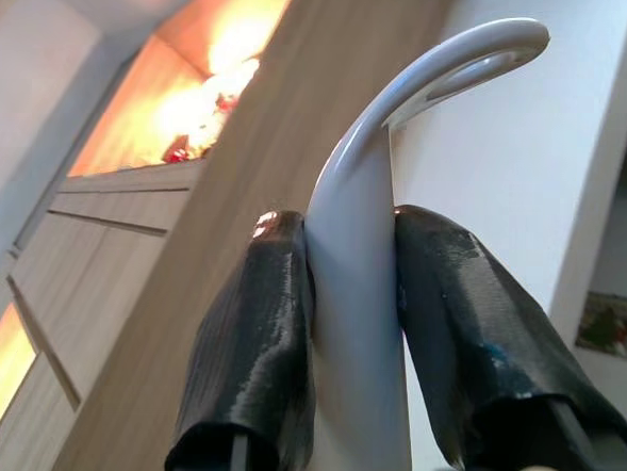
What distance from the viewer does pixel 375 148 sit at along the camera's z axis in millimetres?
84

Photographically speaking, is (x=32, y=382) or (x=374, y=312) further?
(x=32, y=382)

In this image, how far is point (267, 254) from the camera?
70 mm

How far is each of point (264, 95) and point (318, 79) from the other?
12.4 centimetres

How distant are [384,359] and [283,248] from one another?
3.4cm

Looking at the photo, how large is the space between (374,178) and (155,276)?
75.5 centimetres

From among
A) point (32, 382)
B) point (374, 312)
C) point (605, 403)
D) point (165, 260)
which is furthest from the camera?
point (32, 382)

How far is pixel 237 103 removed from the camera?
79.9 cm

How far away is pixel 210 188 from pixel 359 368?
74.7 centimetres

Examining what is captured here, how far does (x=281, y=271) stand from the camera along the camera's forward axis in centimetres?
6.7

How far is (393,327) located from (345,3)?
35.99 inches

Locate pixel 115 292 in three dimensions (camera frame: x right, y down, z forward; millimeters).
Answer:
(-382, 110, 825)

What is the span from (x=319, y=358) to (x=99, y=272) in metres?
0.962

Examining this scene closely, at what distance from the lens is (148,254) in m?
0.803

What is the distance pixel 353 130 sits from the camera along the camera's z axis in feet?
0.274

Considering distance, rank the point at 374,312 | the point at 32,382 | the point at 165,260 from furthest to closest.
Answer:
the point at 32,382
the point at 165,260
the point at 374,312

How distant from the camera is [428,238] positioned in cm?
7.2

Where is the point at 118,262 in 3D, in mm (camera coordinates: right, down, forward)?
(-400, 56, 877)

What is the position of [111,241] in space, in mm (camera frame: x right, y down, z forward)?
(-450, 13, 950)

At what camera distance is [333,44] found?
0.863 meters

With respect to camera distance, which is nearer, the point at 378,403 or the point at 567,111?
the point at 378,403

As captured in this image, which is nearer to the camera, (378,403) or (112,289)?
(378,403)

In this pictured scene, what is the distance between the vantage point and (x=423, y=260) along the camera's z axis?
0.073m
